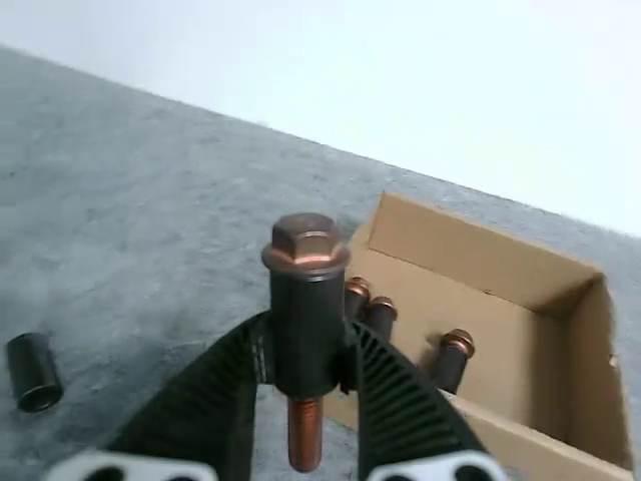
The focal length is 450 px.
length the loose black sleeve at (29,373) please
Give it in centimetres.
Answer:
3.7 centimeters
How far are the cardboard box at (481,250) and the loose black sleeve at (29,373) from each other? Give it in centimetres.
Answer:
26.5 centimeters
